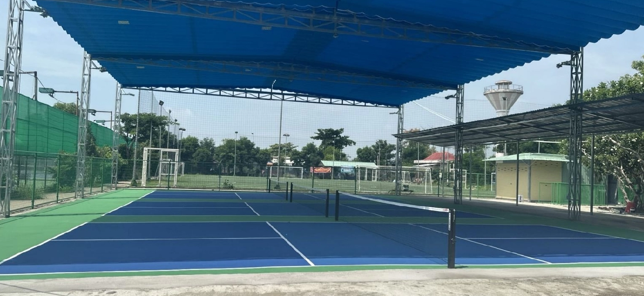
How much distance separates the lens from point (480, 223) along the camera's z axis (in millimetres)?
18690

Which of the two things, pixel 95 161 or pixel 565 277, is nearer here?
pixel 565 277

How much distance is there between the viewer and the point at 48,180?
22.6 m

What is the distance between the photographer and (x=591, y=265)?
1038 cm

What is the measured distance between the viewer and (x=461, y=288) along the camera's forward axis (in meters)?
7.89

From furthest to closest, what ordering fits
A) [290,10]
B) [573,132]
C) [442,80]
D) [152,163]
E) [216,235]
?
[152,163], [442,80], [573,132], [290,10], [216,235]

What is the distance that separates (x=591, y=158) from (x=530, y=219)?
1047cm

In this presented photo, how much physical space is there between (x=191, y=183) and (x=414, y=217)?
2166cm

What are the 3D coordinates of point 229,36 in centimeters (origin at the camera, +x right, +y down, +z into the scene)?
(-374, -453, 2035)

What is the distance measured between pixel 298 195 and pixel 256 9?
18368 millimetres

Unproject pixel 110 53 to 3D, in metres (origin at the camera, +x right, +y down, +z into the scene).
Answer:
(-9.73, -4.37, 23.14)

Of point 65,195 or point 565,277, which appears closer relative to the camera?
point 565,277

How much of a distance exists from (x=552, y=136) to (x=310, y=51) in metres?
13.0

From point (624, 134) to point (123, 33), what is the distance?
2454 centimetres

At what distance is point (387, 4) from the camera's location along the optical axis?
16.4m

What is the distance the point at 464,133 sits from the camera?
29195 millimetres

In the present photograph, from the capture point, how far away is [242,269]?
9011 millimetres

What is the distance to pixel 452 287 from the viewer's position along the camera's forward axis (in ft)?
26.1

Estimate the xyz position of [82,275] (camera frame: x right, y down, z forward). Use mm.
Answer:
(-3903, 2091, 8178)

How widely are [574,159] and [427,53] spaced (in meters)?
7.59

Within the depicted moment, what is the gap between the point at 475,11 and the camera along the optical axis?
16.4m

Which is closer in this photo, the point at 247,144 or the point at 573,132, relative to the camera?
the point at 573,132

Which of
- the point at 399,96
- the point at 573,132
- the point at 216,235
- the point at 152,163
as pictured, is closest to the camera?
the point at 216,235
